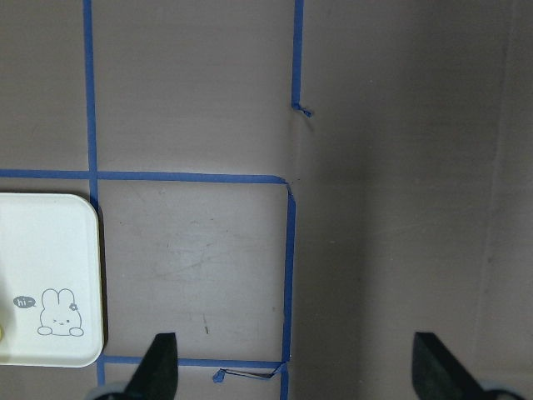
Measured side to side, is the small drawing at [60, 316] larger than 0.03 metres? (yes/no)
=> yes
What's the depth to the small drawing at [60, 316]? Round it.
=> 19 inches, roughly.
